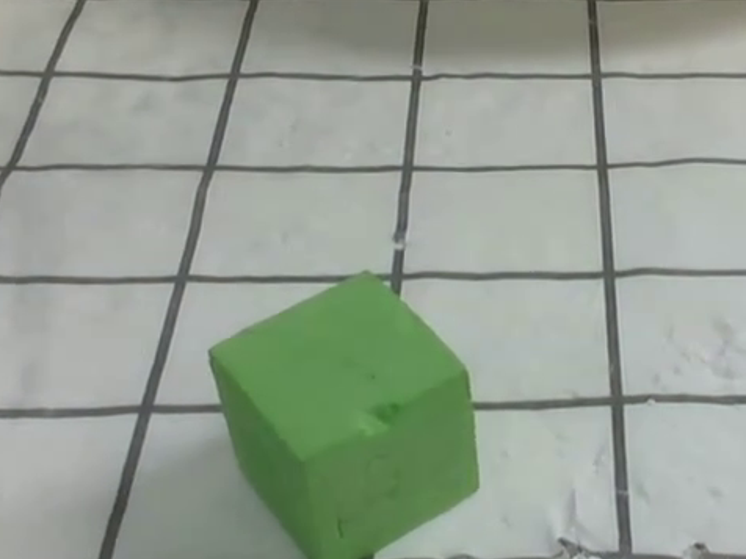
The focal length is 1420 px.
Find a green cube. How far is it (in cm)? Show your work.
Pixel: (345, 392)
Edges: (290, 308), (415, 527)
Size in pixels = sqrt((415 - 290)^2 + (527 - 308)^2) = 252 px
Real size: about 4.6 cm
Distance = focal length * real size / size in pixels = 1420 * 4.6 / 252 = 25.9 cm
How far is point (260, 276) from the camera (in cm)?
32.1
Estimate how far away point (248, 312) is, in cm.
31.2
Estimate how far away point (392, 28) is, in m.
0.398
